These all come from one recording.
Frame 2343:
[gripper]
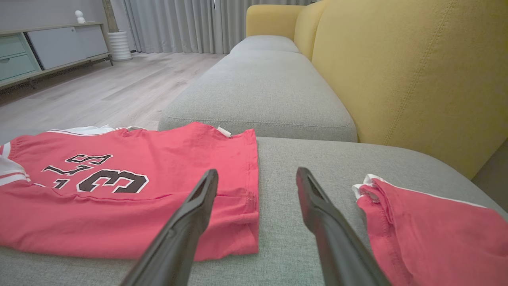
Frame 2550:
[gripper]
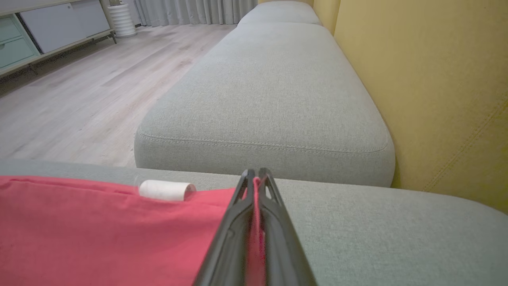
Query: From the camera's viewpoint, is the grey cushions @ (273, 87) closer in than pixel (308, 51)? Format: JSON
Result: {"answer": true}
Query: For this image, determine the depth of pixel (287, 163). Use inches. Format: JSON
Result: {"answer_in": 14}
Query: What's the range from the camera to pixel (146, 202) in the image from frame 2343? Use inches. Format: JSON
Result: {"answer_in": 8}
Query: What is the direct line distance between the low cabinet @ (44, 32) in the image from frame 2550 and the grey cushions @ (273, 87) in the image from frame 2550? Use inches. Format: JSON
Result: {"answer_in": 91}
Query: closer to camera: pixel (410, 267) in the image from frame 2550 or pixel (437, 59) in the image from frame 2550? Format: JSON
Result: {"answer": "pixel (410, 267) in the image from frame 2550"}
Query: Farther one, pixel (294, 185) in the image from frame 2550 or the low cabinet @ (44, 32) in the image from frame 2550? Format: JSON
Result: {"answer": "low cabinet @ (44, 32) in the image from frame 2550"}
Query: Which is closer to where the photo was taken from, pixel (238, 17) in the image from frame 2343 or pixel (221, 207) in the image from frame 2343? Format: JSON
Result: {"answer": "pixel (221, 207) in the image from frame 2343"}
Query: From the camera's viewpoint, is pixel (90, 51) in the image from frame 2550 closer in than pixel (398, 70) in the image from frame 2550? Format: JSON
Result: {"answer": false}
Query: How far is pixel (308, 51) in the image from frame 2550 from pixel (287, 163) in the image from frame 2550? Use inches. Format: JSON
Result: {"answer_in": 20}
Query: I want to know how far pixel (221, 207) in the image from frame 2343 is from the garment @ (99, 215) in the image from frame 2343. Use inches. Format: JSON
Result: {"answer_in": 5}
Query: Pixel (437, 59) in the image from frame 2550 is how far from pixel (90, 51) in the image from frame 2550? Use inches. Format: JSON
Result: {"answer_in": 116}
